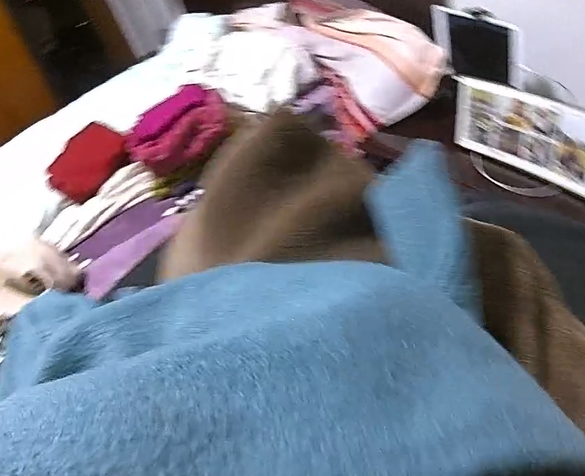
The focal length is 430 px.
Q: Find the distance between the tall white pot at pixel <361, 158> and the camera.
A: I'd need a view that shows the tall white pot, and this one doesn't.
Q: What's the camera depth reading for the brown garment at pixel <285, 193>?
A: Approximately 21.6cm
